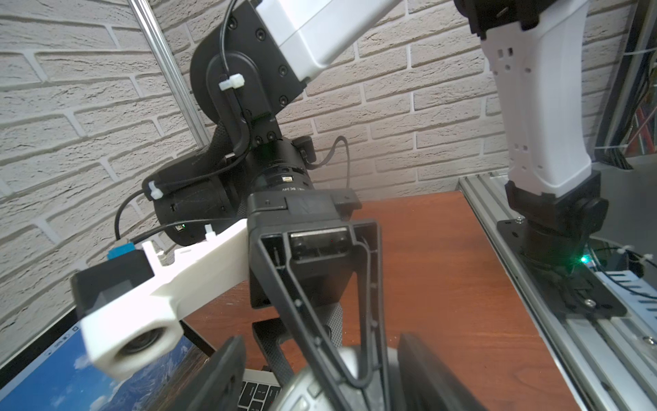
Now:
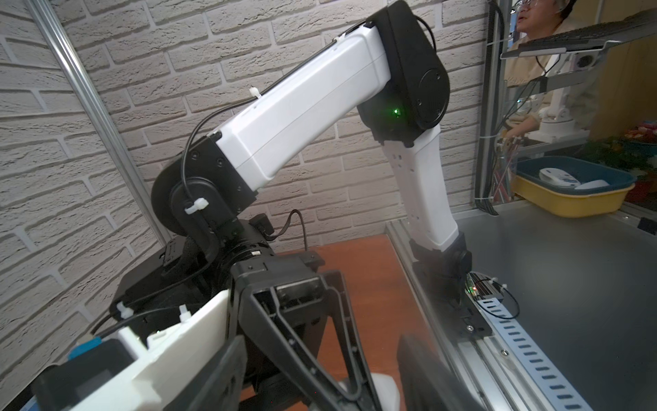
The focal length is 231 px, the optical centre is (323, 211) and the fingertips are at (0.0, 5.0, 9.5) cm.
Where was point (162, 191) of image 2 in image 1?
[200, 65]
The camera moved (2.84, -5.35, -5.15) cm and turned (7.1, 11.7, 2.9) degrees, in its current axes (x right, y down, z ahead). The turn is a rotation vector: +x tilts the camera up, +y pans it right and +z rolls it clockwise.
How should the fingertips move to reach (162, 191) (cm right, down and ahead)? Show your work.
Same point in image 1: (200, 65)
Lens distortion: small
Corrected for the turn = (200, 65) rotated by (-7.1, -11.7, -2.9) degrees = (136, 93)
Shift in y = 93 − 191 = -98 px
Pixels from centre = 93 − 211 = -118 px
Depth = (focal length × move down − pixels from centre × move ahead) ÷ shift = (231 × (-5.35) − (-118) × (-5.15)) ÷ (-98) = (-1235.85 − 607.7) ÷ (-98) = -1843.55 ÷ (-98) = 18.8 cm
Right of the camera = (x − centre x) × depth ÷ focal length = (162 − 323) × 18.8 ÷ 231 = -13.1 cm
Down from the camera = (y − centre y) × depth ÷ focal length = (191 − 211) × 18.8 ÷ 231 = -1.6 cm
Offset = (right, down, depth) − fingertips = (-13.1, -1.6, 18.8) − (0.0, 5.0, 9.5) = (-13.1, -6.6, 9.3) cm
Between the fingers? no
